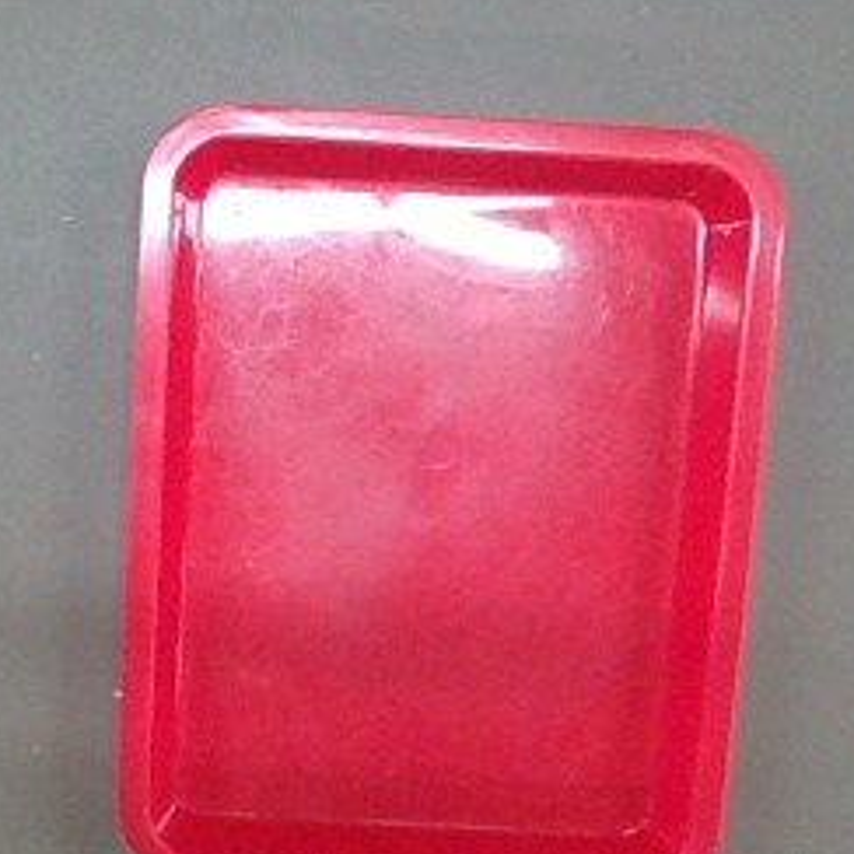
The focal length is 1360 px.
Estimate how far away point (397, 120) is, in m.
0.546
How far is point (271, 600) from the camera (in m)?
0.602
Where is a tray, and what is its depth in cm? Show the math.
Location: (449, 351)
Opposite edges: (131, 492), (749, 524)
Size in pixels = sqrt((749 - 131)**2 + (524 - 492)**2) = 619 px
Physical size ~ 26.0 cm
Distance from the camera = focal length * physical size / size in pixels = 1360 * 26.0 / 619 = 57.1 cm
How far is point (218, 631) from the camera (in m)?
0.604
